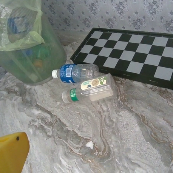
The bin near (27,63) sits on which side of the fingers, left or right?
Left.

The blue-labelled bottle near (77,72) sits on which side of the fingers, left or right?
Left.

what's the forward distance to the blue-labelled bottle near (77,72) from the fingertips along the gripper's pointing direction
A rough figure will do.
36 cm.

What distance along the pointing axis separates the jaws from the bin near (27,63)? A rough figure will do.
38 cm.

